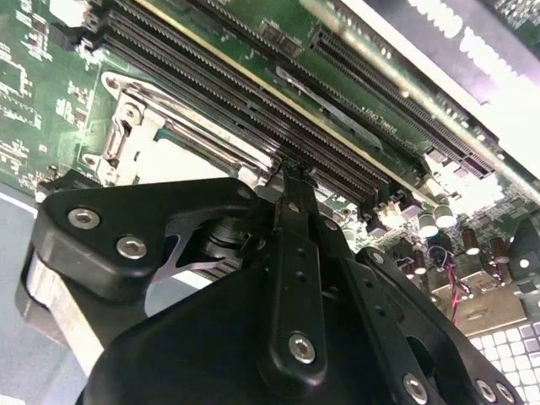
- Can you tell if the spot at pixel (430, 389) is more than 16 cm away from the camera? Write 1 for yes and 0 for no.
- 0
- Depth of the spot at pixel (534, 72) from the viewer in cm?
- 5.0 cm.
- Tell me the distance from the viewpoint to the spot at pixel (279, 194). Report lengths in cm.
- 13.9 cm.
- How do the spot at pixel (437, 105) and the spot at pixel (295, 183) compare, which is closer to the camera?
- The spot at pixel (437, 105).
